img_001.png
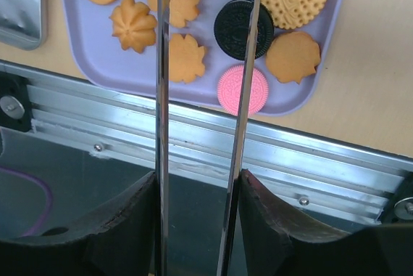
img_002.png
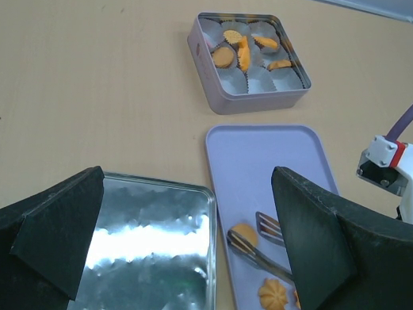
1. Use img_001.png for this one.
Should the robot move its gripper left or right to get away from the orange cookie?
Right
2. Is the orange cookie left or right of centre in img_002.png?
Right
